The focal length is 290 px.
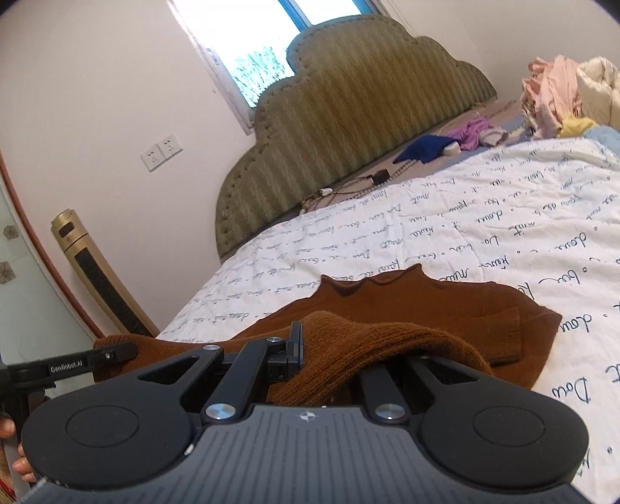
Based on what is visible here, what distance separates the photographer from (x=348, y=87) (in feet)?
3.99

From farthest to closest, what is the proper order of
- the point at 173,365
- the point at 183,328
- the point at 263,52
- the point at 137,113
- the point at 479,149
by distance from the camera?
the point at 263,52 → the point at 137,113 → the point at 479,149 → the point at 183,328 → the point at 173,365

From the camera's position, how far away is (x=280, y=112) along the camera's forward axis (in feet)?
3.79

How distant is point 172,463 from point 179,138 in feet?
4.28

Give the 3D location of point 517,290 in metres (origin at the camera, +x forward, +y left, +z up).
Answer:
(0.253, -0.233, -0.034)

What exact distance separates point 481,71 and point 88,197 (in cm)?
257.9

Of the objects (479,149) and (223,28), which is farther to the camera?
(223,28)

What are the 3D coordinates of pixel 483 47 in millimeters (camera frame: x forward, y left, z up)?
(1363, -1289, 1536)

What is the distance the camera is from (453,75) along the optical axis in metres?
1.41

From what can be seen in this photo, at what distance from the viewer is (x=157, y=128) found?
3.430 ft

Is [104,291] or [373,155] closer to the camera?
[104,291]

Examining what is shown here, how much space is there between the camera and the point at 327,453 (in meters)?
0.04

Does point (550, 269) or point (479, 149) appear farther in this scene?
point (479, 149)

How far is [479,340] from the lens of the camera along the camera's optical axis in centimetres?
22.9

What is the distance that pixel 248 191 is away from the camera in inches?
46.85

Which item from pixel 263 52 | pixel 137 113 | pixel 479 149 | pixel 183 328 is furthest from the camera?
pixel 263 52

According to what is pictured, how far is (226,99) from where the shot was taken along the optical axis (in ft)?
3.66

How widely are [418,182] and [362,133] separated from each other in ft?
2.63

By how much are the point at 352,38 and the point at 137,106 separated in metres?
1.11

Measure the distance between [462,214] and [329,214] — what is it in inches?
14.14

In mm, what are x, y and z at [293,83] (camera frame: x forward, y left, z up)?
(1138, 58, 796)

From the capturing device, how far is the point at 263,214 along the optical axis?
1229 mm

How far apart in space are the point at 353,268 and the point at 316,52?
1.20 meters
